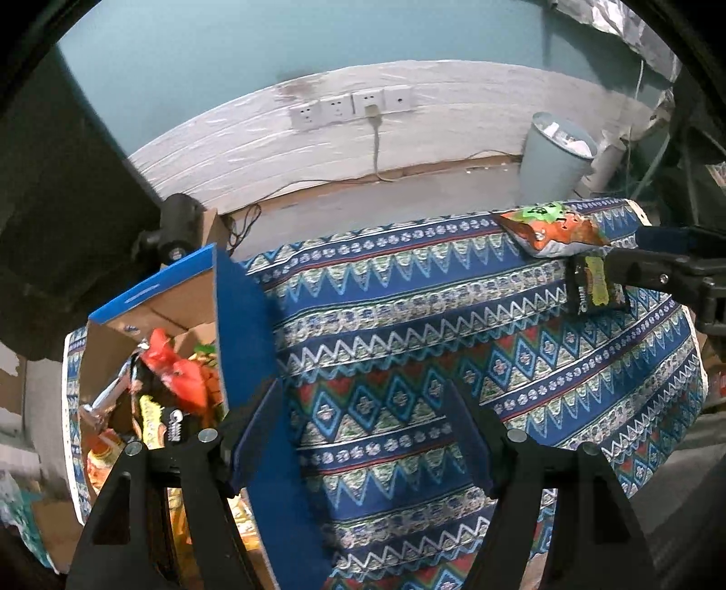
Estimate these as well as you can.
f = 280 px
From the camera, how far is the pale waste bin (mm)? Leave out the unit.
558
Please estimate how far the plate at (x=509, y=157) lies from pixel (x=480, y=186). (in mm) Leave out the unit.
No plate in this image
